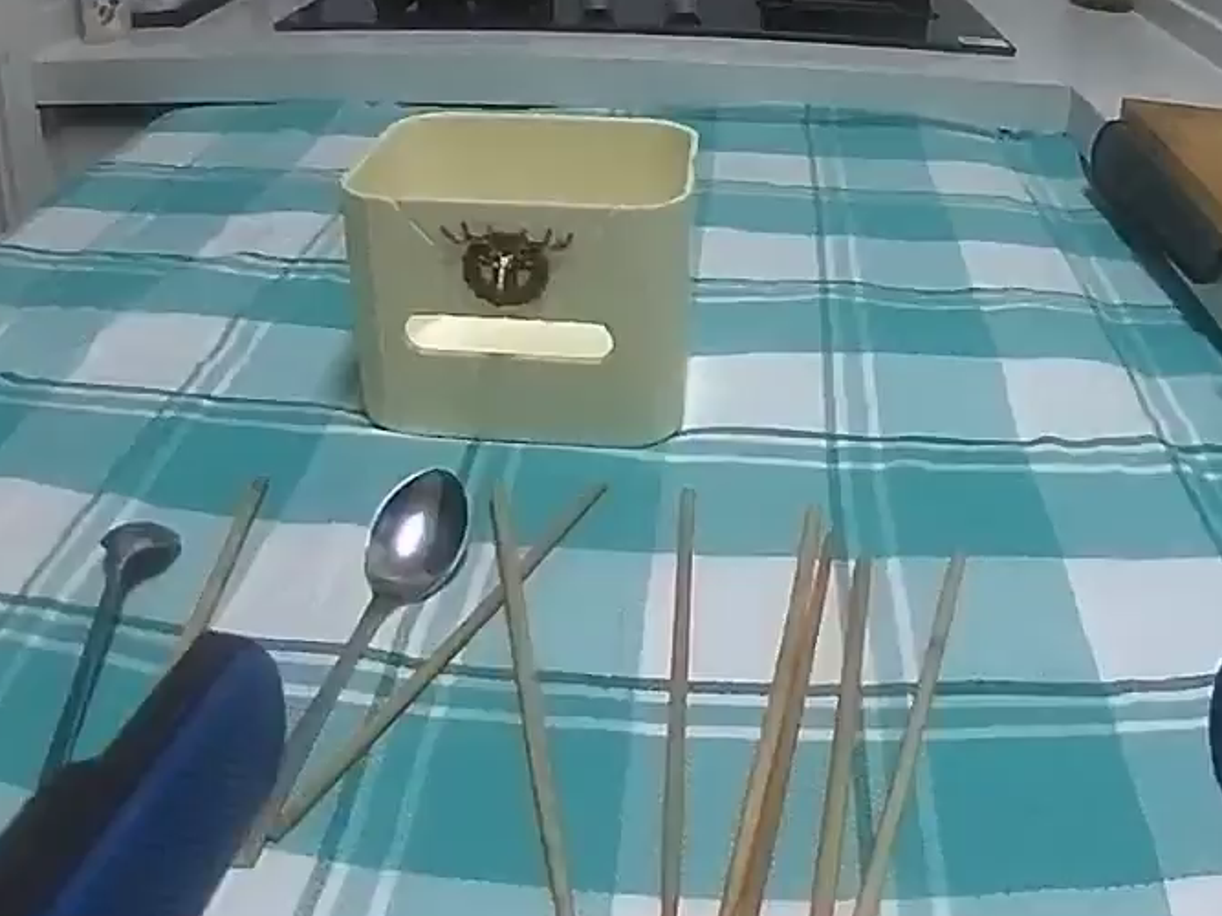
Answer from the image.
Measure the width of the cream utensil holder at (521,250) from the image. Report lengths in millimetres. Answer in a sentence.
From the image, the width of the cream utensil holder at (521,250) is estimated at 154 millimeters.
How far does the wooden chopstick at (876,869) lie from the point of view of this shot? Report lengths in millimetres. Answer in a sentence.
The camera's distance to the wooden chopstick at (876,869) comes out to 314 millimeters.
